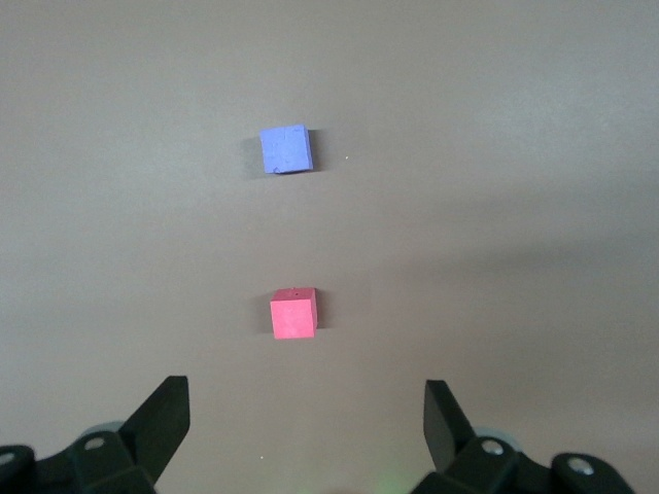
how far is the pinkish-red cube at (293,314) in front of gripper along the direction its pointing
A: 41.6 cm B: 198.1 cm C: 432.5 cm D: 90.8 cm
A

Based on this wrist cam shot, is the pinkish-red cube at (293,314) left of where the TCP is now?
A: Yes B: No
A

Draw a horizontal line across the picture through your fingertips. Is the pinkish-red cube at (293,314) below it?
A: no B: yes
A

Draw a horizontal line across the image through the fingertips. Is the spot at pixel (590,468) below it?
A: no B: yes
B

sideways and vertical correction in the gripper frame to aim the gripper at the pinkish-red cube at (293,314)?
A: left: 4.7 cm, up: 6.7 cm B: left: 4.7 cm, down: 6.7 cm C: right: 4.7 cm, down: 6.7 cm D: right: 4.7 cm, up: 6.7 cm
B

